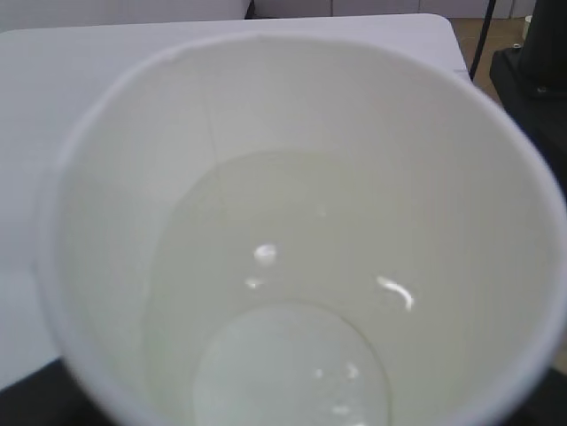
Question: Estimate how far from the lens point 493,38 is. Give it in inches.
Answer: The camera is 65 in from point 493,38.

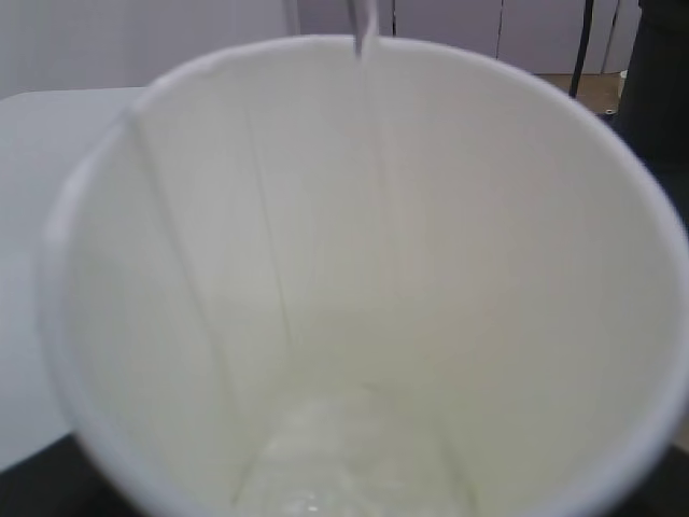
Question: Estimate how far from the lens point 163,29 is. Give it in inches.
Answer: The camera is 31 in from point 163,29.

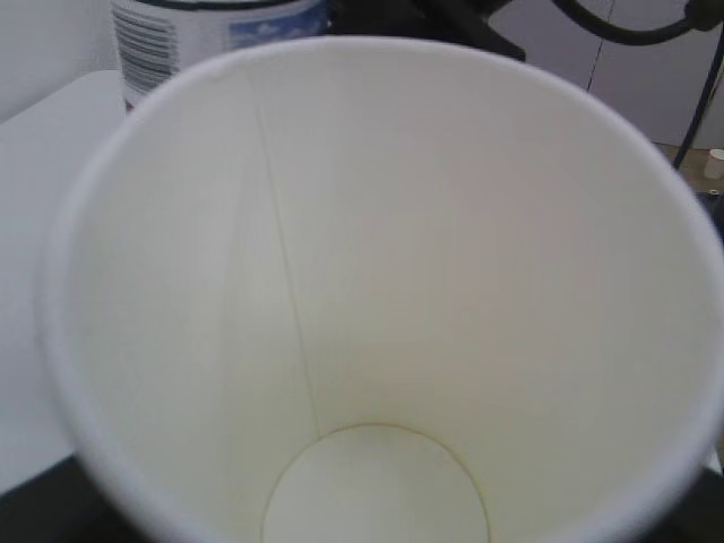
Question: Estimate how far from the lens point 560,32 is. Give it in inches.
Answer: The camera is 59 in from point 560,32.

